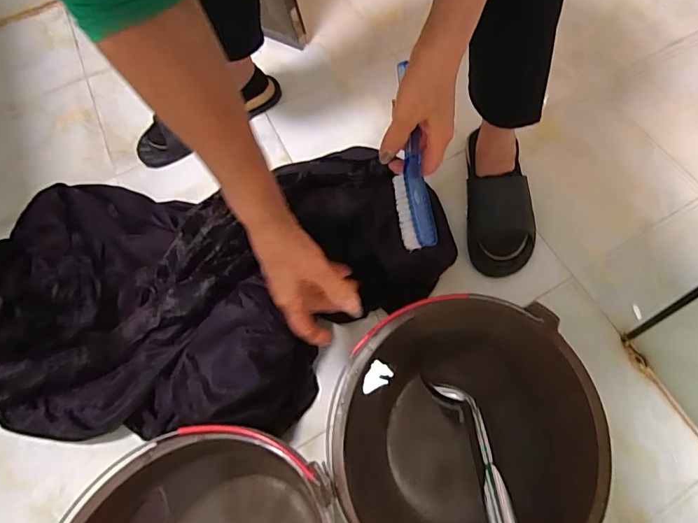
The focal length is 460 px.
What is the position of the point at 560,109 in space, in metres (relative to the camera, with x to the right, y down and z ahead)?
(0.405, -0.292, 0.796)

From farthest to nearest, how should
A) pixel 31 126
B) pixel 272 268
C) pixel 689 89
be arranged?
1. pixel 31 126
2. pixel 689 89
3. pixel 272 268

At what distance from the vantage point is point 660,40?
0.88 metres

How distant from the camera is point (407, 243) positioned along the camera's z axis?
0.45 m

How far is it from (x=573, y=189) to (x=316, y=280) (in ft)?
1.74

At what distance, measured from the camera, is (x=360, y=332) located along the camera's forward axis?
27.98 inches

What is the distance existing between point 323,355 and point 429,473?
0.23 metres

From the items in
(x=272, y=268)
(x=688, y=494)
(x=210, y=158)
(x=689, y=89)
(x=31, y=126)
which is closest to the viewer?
(x=210, y=158)

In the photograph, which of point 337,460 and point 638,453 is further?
point 638,453

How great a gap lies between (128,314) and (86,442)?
0.18 meters

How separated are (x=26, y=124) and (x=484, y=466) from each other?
1096mm

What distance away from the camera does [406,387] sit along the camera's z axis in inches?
24.55

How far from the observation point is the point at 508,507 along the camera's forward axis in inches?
17.39

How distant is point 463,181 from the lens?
74.1 centimetres

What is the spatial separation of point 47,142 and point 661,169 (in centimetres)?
118.2

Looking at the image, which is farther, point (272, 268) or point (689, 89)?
point (689, 89)

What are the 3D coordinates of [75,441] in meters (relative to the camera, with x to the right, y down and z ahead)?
(-0.368, 0.241, 0.742)

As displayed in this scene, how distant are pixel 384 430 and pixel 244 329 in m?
0.22

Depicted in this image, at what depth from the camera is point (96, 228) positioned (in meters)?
0.87

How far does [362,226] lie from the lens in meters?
0.70

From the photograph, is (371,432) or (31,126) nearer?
(371,432)

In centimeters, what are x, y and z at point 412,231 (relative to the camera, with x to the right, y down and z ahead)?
(6.5, -3.1, 44.9)

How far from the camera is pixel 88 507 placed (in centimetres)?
52.0
